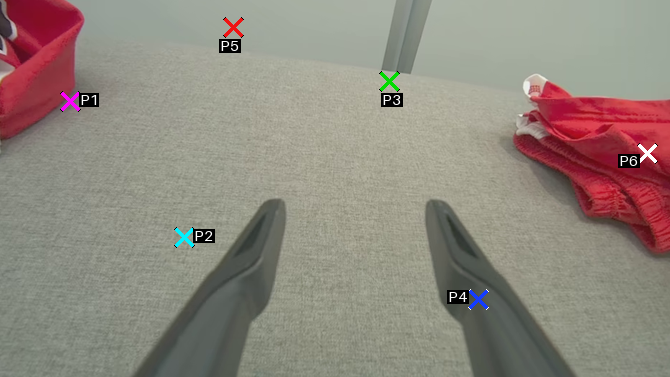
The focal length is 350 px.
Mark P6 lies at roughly 221 mm from the camera.
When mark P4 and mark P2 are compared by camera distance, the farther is mark P2.
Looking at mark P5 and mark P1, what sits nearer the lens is mark P1.
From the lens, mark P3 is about 360 mm away.
